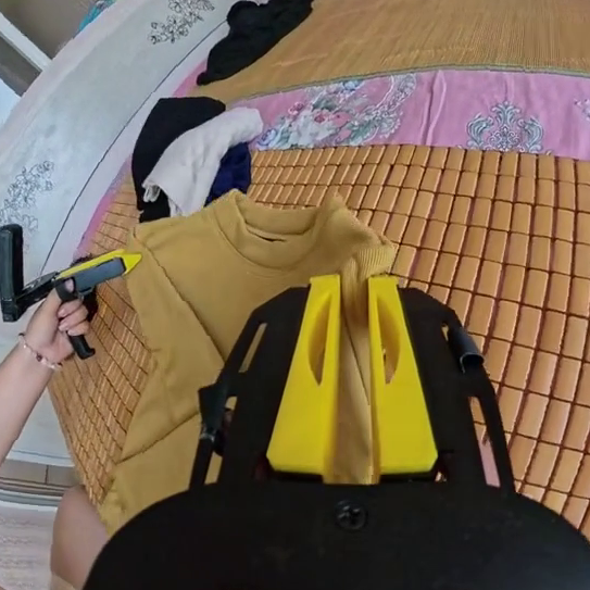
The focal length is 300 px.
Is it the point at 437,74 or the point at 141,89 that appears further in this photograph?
the point at 141,89

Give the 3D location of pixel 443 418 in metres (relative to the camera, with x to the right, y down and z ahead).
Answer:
(0.034, 0.030, 0.062)

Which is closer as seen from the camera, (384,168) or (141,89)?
(384,168)

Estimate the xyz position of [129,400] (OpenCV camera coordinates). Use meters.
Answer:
(-0.304, 0.189, 0.501)

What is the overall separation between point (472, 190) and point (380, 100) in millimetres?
240

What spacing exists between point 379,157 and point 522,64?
0.290 meters

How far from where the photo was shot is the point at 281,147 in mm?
495

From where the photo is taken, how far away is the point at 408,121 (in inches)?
14.13

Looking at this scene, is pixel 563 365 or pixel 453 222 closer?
pixel 563 365

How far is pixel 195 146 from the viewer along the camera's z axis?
0.470 meters

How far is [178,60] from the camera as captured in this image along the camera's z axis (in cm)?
99.6

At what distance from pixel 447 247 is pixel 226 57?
1.053m

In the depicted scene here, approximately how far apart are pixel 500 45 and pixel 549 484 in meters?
0.615

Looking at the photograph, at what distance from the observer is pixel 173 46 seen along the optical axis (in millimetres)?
956

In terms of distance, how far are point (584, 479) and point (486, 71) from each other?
0.527 m

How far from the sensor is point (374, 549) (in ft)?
0.130

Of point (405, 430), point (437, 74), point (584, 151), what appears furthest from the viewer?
point (437, 74)

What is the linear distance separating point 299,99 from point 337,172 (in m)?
0.266

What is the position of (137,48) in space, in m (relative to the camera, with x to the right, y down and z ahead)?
(-0.665, -0.919, 0.870)

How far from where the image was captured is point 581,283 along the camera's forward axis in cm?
18.5

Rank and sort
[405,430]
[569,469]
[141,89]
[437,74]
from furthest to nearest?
1. [141,89]
2. [437,74]
3. [569,469]
4. [405,430]

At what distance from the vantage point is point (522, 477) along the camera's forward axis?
0.169 m

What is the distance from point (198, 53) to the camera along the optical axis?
1.033 metres
